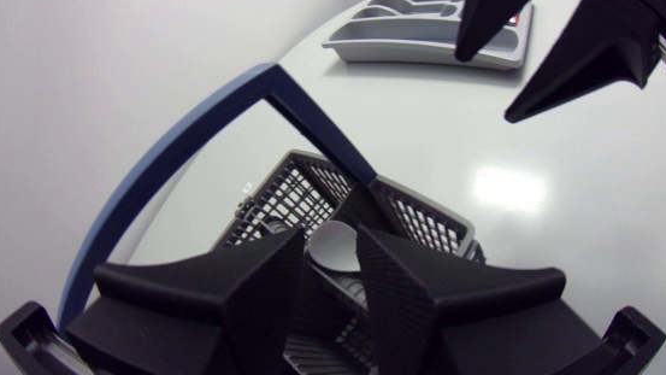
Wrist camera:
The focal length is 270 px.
(1) Need depth of the spot at x=364, y=238 from the camera. Use m.
Solution: 0.100 m
(2) Is it more than 0.1 m from the camera to the spot at x=382, y=247?
Solution: no
(3) Depth to the spot at x=307, y=182, please. Use m.
Solution: 0.224 m
(4) Between the spot at x=378, y=145 and the spot at x=511, y=195, what's closest to the camera?
Solution: the spot at x=511, y=195
(5) How far is it from the spot at x=511, y=195 over to the spot at x=378, y=145? Use m.
Solution: 0.173 m
(6) Compute the depth of the spot at x=113, y=152 in camera coordinates. Use m.
Solution: 0.453 m
(7) What's the range from the camera to the spot at x=491, y=176? Use m.
Solution: 0.238 m
